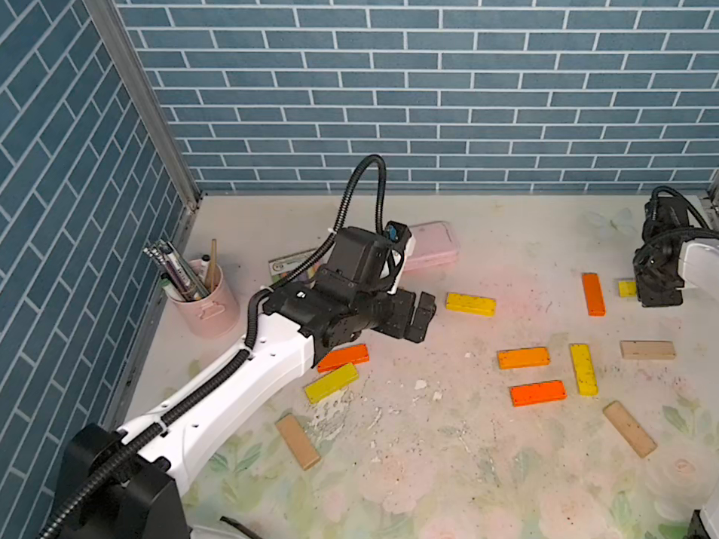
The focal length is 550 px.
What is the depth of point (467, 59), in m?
1.018
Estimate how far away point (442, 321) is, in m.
1.023
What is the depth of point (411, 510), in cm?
82.2
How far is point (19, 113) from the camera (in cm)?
75.5
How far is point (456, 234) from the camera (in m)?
1.168
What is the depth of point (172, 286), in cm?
92.4
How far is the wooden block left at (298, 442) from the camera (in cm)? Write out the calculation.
Edges: (282, 418), (313, 466)
True span ≈ 9.4 cm
Apparent span = √((313 − 282)² + (466 − 418)²) = 57 px
Distance from the camera = focal length × true span / apparent span = 550 × 9.4 / 57 = 90.7 cm
